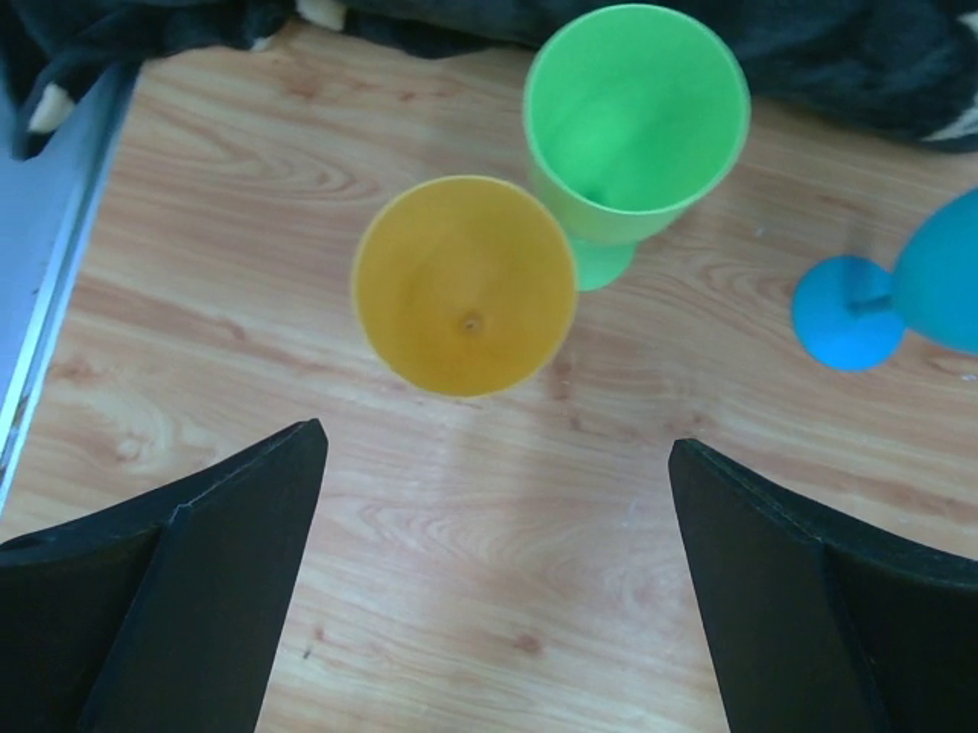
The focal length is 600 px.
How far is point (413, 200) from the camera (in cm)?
22.5
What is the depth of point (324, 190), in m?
0.391
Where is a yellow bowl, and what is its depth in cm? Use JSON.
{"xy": [463, 268], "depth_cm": 29.8}
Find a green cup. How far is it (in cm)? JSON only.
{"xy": [636, 100], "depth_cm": 28.0}
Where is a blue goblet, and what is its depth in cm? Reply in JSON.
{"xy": [853, 312], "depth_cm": 37.9}
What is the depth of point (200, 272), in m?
0.387
